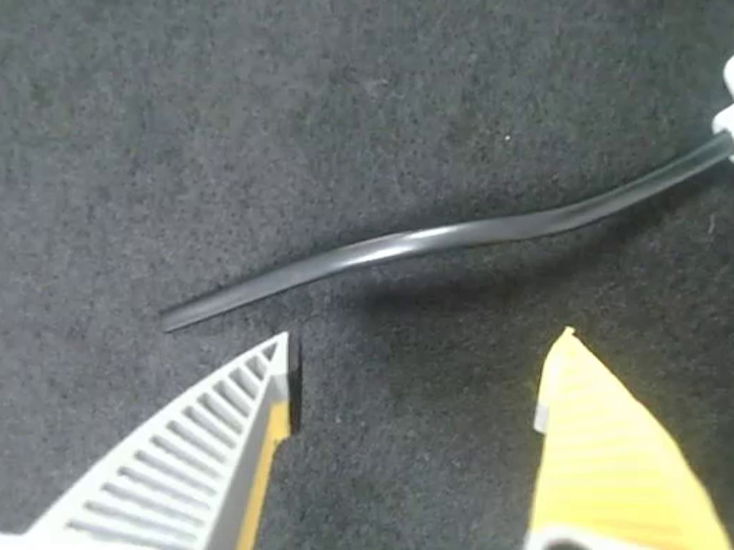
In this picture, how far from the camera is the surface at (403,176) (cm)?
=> roughly 13.8 cm
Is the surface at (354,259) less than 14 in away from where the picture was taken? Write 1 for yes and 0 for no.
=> 1
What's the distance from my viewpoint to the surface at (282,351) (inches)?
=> roughly 4.6 in
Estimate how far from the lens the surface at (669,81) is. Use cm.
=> roughly 13.4 cm
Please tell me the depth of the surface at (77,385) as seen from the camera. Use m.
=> roughly 0.146 m
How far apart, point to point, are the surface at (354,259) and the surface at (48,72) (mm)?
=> roughly 78 mm
